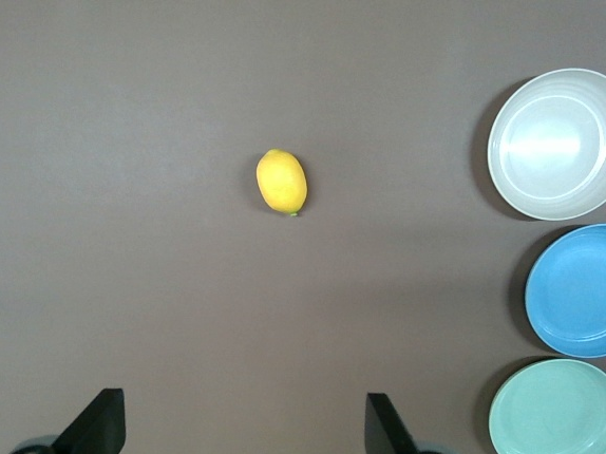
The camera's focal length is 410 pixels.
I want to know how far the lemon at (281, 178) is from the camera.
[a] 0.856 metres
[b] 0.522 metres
b
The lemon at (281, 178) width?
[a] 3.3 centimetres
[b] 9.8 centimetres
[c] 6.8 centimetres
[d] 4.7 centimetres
c
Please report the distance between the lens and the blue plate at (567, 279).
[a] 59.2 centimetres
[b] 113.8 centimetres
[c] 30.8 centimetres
a
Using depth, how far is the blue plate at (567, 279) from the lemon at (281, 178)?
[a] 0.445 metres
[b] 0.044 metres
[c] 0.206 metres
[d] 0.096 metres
a
